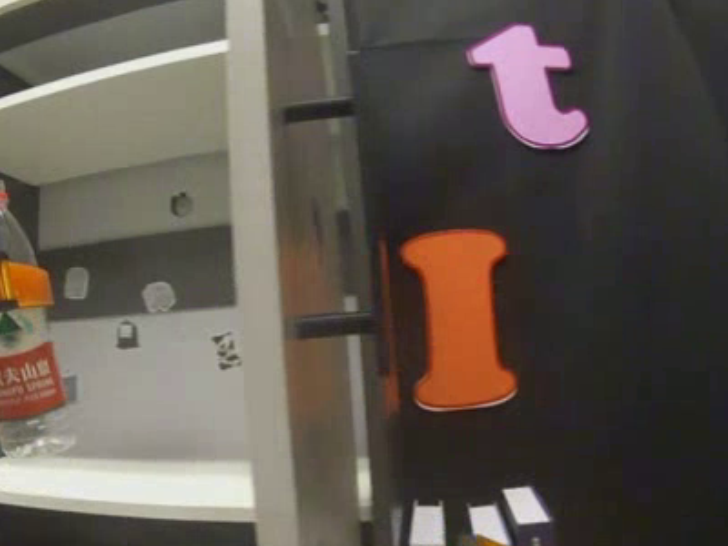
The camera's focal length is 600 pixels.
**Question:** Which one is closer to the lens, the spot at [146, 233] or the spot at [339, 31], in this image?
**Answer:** the spot at [339, 31]

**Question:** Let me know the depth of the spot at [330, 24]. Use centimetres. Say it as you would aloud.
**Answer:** forty-seven centimetres

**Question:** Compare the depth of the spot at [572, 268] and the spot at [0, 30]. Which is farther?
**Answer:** the spot at [572, 268]

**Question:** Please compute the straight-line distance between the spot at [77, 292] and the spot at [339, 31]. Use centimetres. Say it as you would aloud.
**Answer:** fifty-nine centimetres

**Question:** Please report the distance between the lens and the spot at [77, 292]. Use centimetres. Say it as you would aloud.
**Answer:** eighty centimetres

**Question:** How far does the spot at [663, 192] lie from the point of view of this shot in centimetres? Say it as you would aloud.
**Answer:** ninety-one centimetres

